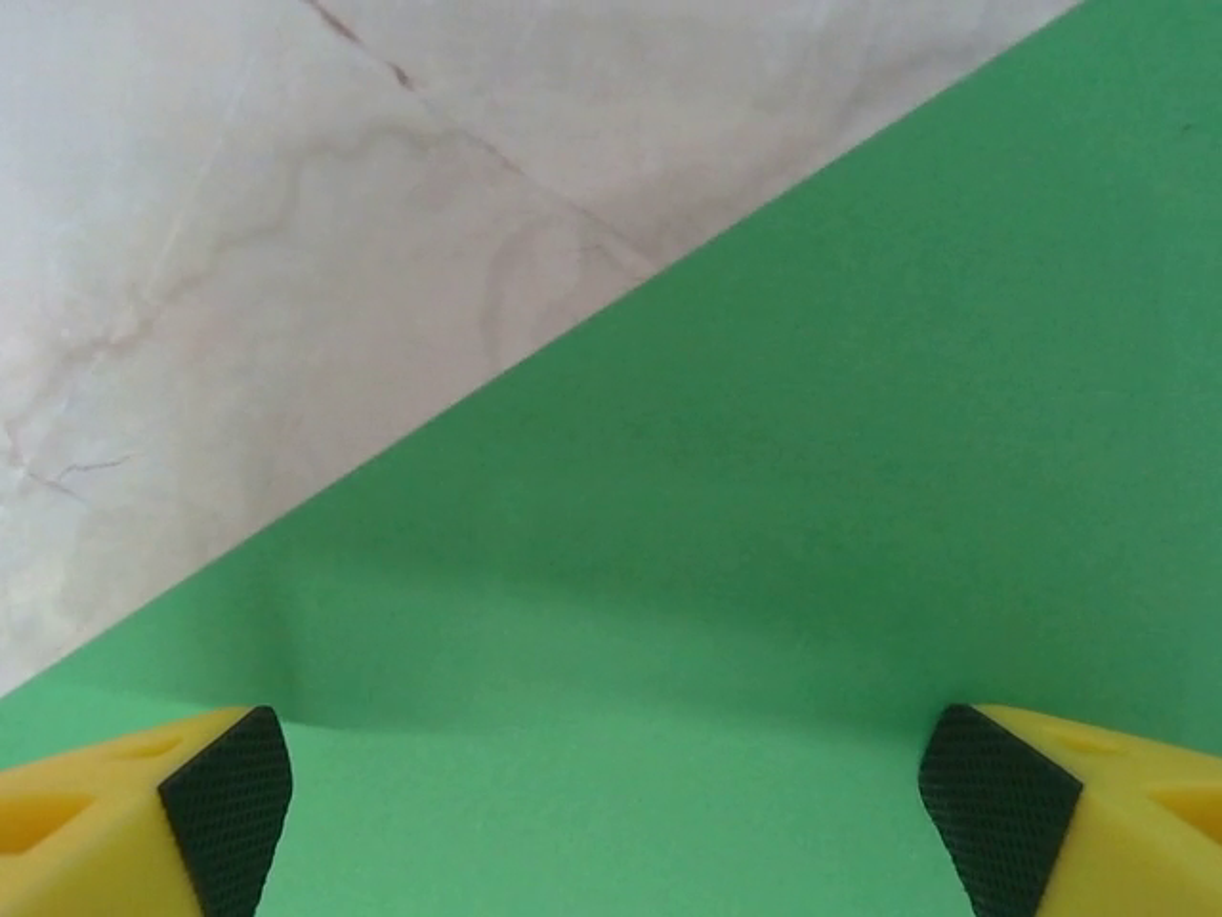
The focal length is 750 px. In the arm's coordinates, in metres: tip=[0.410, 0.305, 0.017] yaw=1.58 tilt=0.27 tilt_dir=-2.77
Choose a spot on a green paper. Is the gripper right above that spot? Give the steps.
Green paper: at (617, 648)
Where the gripper would land: (615, 732)
Error right in the picture ~ 0.001 m
Error up in the picture ~ 0.012 m
Picture right, in the arm's axes = (cos(yaw), sin(yaw)) = (cos(1.58), sin(1.58)) = (-0.009, 1.000)
Picture up, in the arm's axes = (-sin(yaw), cos(yaw)) = (-1.000, -0.009)
Move = error right * picture right + error up * picture up = 0.001 * (-0.009, 1.000) + 0.012 * (-1.000, -0.009) = (-0.012, 0.001) m
New position = tip + move = (0.410, 0.305) + (-0.012, 0.001) = (0.398, 0.306) m
Distance to move = sqrt((-0.012)**2 + 0.001**2) = 0.012 m
Lined up (within 0.02 m)? 0.012 < 0.02, so yes
